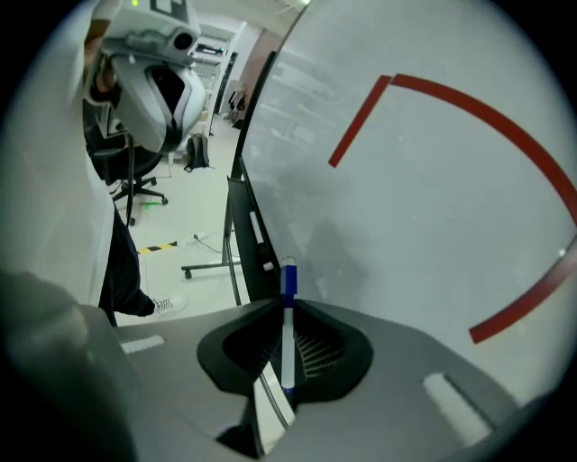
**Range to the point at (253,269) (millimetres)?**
Approx. 171 millimetres.

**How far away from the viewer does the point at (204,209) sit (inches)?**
Approx. 43.9 inches.

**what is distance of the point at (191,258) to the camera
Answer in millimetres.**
Approx. 827 millimetres.

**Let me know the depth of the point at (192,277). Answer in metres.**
Approx. 0.756 metres.

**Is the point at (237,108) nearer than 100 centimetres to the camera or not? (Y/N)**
N.

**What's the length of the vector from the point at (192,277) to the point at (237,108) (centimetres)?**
Approx. 480.1 centimetres.

